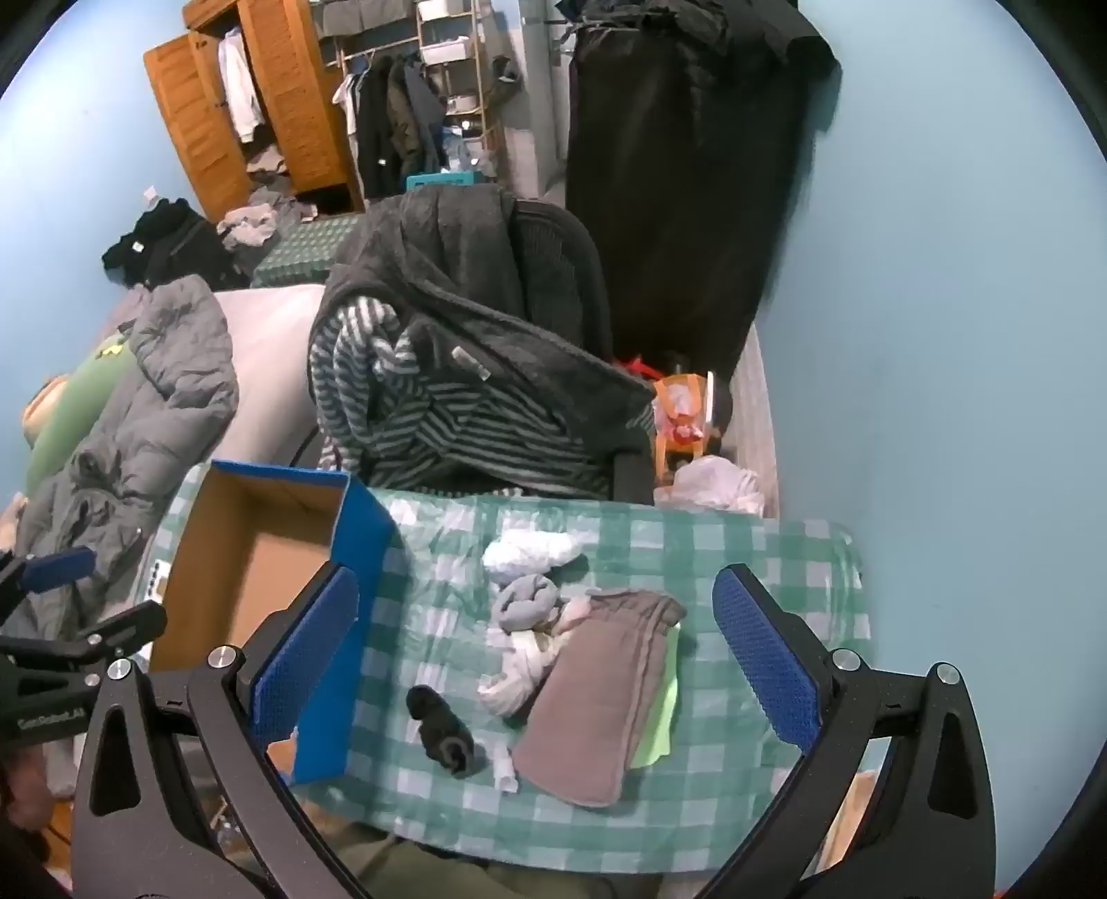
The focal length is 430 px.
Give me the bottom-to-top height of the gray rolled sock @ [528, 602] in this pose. Approx. 4.4 centimeters.
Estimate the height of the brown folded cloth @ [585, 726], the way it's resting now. Approx. 6.9 centimeters.
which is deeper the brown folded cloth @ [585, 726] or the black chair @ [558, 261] The black chair.
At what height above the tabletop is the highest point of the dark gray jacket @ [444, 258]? Approx. 20.7 centimeters.
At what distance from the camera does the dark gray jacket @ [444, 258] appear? Approx. 53.2 centimeters.
